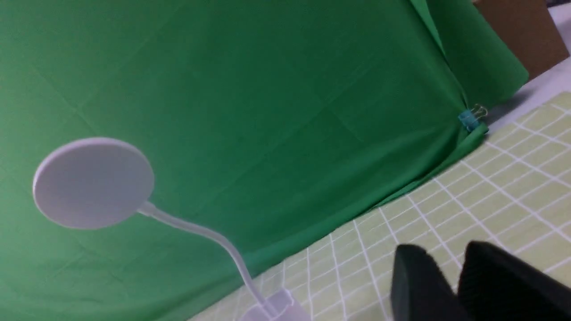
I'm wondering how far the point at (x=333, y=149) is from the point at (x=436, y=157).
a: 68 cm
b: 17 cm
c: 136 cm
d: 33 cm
b
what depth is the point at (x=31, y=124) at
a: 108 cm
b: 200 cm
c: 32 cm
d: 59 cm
d
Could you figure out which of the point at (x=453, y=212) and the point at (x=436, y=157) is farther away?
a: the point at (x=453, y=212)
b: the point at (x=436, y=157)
b
